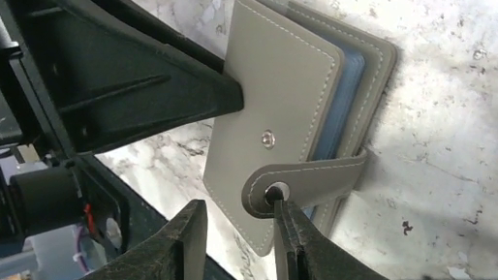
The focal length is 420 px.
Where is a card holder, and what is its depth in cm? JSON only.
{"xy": [298, 55], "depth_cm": 16.3}
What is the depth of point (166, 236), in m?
0.106
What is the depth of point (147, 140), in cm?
31.6
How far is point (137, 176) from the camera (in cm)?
34.3
